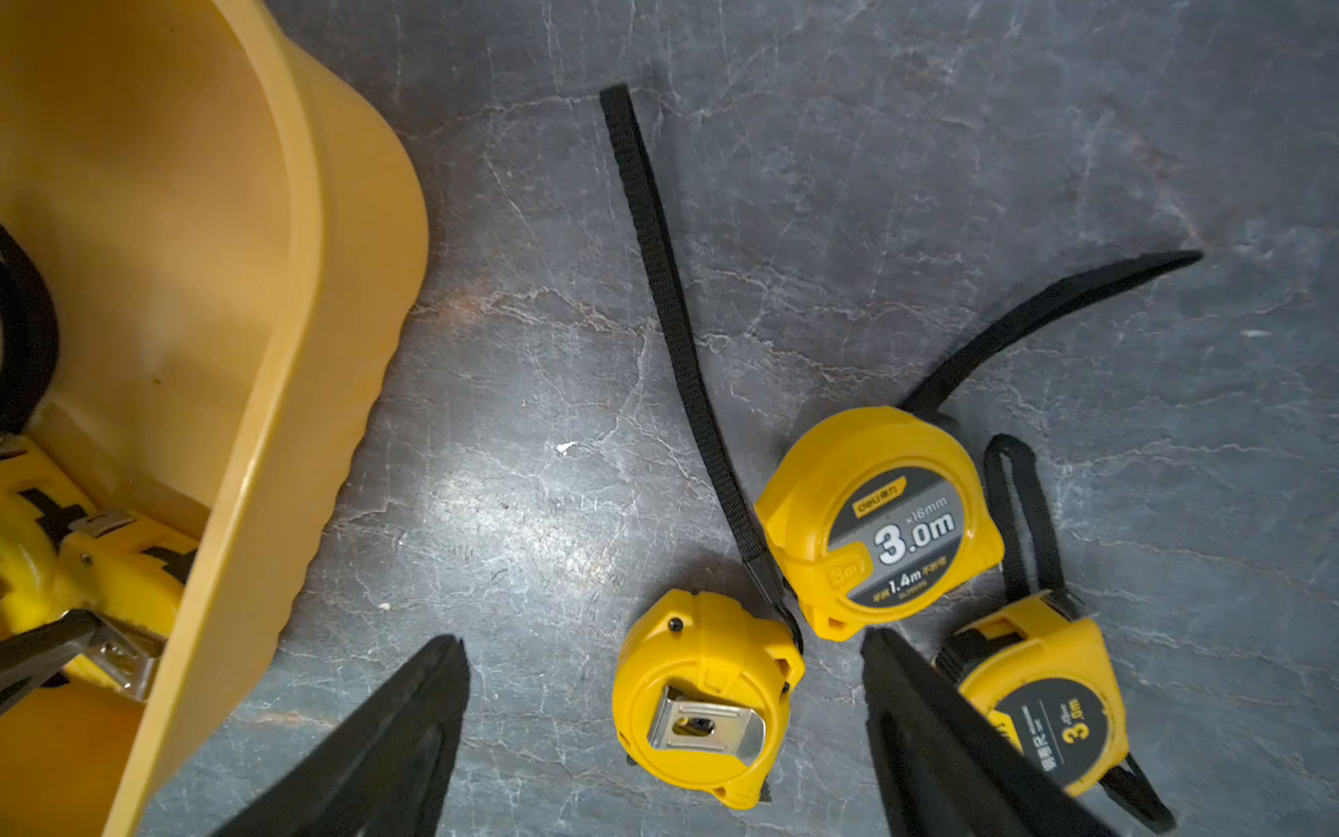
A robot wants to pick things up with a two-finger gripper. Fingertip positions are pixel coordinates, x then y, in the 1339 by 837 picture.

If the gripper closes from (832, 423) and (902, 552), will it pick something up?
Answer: No

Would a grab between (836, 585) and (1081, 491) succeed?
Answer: No

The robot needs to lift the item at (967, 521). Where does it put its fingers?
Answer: [[729, 500], [996, 507]]

